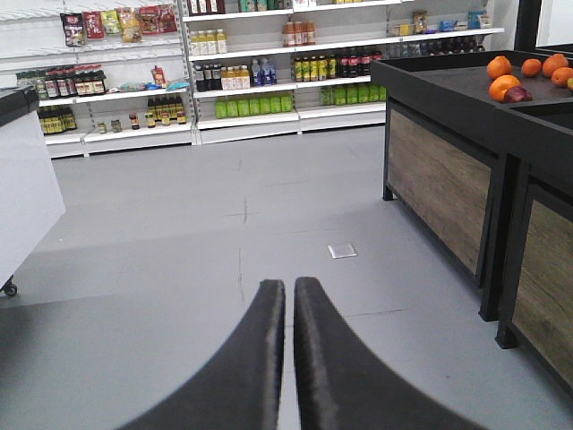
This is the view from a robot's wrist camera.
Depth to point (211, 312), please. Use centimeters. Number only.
170.1
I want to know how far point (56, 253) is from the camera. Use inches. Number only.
88.2
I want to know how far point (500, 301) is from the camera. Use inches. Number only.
57.8
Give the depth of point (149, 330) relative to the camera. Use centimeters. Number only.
163.2
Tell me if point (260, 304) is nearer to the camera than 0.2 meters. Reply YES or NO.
YES
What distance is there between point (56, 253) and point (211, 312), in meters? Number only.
1.029
